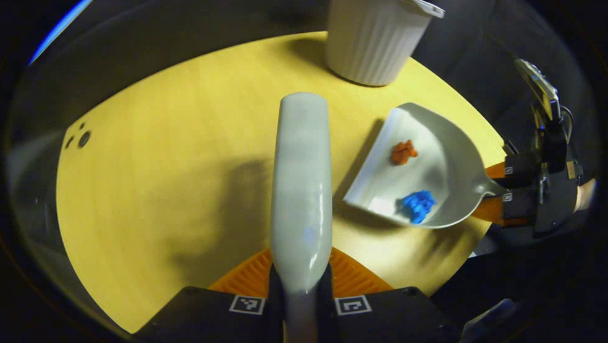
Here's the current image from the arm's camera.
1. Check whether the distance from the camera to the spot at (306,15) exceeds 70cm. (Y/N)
N.
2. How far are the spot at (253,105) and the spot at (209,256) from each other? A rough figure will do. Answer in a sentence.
distance from the spot at (253,105) to the spot at (209,256) is roughly 23cm
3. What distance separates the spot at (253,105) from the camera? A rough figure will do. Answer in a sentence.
The photo places the spot at (253,105) at a depth of 26cm.
